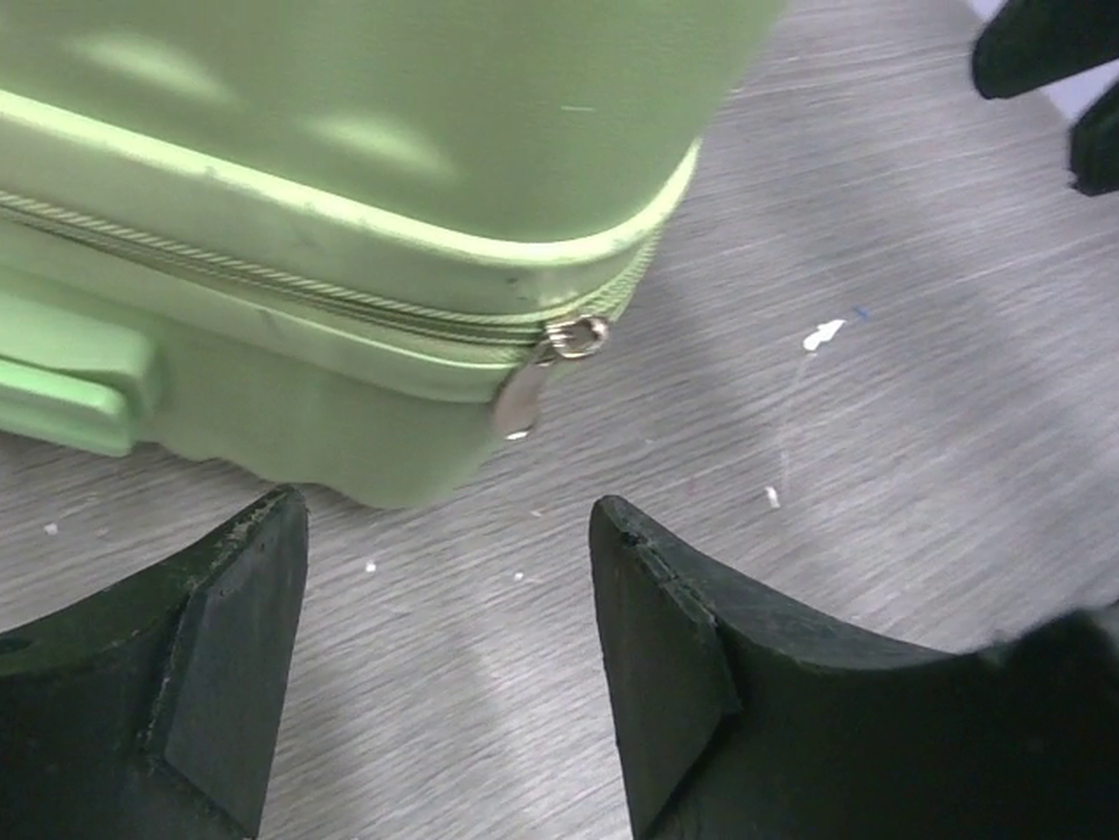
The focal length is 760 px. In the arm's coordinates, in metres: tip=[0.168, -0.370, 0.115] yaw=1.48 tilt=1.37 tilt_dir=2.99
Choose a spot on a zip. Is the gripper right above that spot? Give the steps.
Zip: pixel (507, 340)
Spot straight below the gripper: (361, 628)
Gap right in the image ≈ 0.002 m
Gap up in the image ≈ 0.021 m
Image right, in the arm's axes = (cos(yaw), sin(yaw)) = (cos(1.48), sin(1.48)) = (0.091, 0.996)
Image up, in the arm's axes = (-sin(yaw), cos(yaw)) = (-0.996, 0.091)
Move = gap right * image right + gap up * image up = 0.002 * (0.091, 0.996) + 0.021 * (-0.996, 0.091) = (-0.021, 0.004) m
New position = tip + move = (0.168, -0.370) + (-0.021, 0.004) = (0.147, -0.366) m
Length of the move = sqrt((-0.021)^2 + 0.004^2) = 0.021 m
Lined up (within 0.02 m)? 0.021 >= 0.02, so no
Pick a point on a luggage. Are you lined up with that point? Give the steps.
Luggage: pixel (245, 231)
Spot straight below the gripper: (361, 628)
Gap right in the image ≈ -0.044 m
Gap up in the image ≈ 0.028 m
Image right, in the arm's axes = (cos(yaw), sin(yaw)) = (cos(1.48), sin(1.48)) = (0.091, 0.996)
Image up, in the arm's axes = (-sin(yaw), cos(yaw)) = (-0.996, 0.091)
Move = gap right * image right + gap up * image up = -0.044 * (0.091, 0.996) + 0.028 * (-0.996, 0.091) = (-0.032, -0.041) m
New position = tip + move = (0.168, -0.370) + (-0.032, -0.041) = (0.136, -0.411) m
Length of the move = sqrt((-0.032)^2 + (-0.041)^2) = 0.052 m
Lined up (within 0.02 m)? 0.052 >= 0.02, so no
